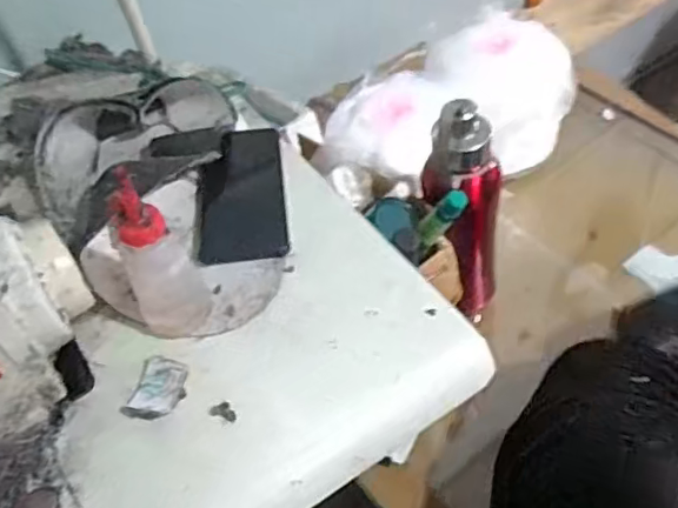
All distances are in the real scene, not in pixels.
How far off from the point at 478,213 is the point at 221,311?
0.975 feet

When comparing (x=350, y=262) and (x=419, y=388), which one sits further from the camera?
(x=350, y=262)

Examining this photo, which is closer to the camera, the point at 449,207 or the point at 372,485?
the point at 449,207

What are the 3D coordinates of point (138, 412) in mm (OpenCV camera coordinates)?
(-142, 112, 475)

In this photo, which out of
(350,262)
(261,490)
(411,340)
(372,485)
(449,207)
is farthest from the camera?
(372,485)

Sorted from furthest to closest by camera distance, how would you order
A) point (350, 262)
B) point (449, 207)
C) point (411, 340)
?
point (449, 207)
point (350, 262)
point (411, 340)

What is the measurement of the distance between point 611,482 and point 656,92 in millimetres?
1411

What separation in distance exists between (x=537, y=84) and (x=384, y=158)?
254mm

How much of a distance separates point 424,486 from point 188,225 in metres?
0.376

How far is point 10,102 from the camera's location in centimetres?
72.5

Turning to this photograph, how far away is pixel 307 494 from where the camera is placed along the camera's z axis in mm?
460

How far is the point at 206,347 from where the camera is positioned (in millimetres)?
516

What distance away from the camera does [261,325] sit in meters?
0.528

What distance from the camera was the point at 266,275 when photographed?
1.838 feet

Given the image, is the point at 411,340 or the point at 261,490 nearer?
the point at 261,490

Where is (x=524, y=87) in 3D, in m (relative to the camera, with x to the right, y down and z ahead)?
(0.240, -0.216, 0.869)

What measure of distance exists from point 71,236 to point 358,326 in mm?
294

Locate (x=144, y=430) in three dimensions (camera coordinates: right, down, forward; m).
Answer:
(-0.137, 0.124, 0.471)

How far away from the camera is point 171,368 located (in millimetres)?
505

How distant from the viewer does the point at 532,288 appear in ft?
2.635

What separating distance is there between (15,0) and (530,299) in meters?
0.708

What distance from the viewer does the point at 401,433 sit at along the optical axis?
485mm

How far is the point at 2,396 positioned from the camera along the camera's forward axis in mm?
451
